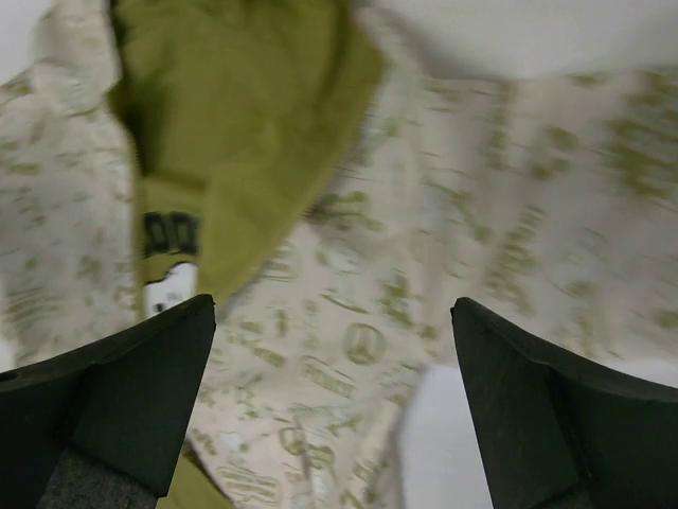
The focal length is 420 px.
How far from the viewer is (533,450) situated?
0.084 meters

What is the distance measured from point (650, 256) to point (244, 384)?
317 mm

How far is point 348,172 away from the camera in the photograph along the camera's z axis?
0.944ft

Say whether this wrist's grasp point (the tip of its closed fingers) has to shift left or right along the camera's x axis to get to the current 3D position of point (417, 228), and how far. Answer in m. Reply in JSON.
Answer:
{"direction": "right", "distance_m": 0.052}

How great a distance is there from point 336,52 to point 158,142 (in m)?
0.168

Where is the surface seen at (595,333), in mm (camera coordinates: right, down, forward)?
(154, 51, 256)

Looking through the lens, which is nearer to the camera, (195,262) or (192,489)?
(195,262)

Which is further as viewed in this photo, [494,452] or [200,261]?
[200,261]

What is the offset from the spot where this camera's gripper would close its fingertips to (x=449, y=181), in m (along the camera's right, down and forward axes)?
(0.070, -0.063, 0.115)

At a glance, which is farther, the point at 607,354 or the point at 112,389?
the point at 607,354

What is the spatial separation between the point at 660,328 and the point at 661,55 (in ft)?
0.494

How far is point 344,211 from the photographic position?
29.6 cm

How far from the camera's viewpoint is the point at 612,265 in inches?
9.56

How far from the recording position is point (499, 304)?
27.3 centimetres

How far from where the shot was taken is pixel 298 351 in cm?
34.4

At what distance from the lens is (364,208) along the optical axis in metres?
0.290

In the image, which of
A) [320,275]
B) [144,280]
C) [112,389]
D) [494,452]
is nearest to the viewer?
[112,389]

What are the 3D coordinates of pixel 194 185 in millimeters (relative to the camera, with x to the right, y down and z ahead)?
(-125, -54, 336)

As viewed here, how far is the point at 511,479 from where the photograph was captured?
0.096 meters

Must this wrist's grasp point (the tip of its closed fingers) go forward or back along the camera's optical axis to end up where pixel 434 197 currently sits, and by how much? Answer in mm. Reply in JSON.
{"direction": "forward", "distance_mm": 121}

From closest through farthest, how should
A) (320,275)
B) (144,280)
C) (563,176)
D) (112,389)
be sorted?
(112,389) → (563,176) → (320,275) → (144,280)

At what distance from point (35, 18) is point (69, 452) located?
43.4 centimetres

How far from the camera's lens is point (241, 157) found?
0.305 meters

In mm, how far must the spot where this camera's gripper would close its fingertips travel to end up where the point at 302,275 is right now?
177

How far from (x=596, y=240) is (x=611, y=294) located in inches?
1.37

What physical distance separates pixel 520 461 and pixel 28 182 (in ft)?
1.560

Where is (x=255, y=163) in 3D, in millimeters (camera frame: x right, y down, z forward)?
(-67, -63, 300)
